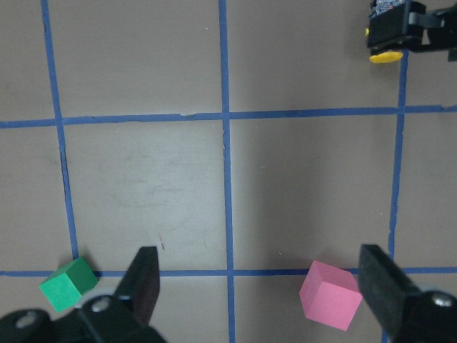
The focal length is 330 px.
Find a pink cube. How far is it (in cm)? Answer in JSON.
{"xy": [330, 296], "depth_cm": 44.4}
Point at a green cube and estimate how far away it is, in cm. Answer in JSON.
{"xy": [73, 279], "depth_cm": 47.5}
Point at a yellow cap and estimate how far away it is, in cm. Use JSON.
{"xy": [378, 58], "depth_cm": 42.3}
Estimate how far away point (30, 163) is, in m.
0.490
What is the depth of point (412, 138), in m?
0.461
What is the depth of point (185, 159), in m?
0.480
